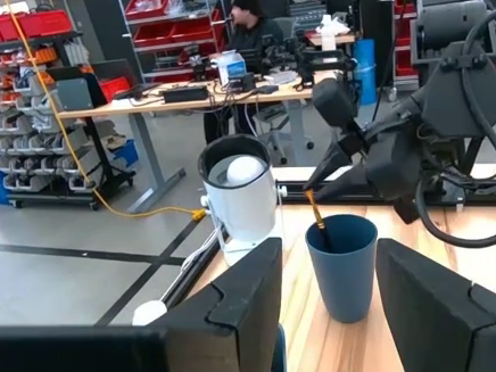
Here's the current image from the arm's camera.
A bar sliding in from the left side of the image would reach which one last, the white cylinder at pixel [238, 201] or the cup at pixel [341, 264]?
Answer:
The cup.
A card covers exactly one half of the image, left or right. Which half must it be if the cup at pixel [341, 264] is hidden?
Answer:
Right.
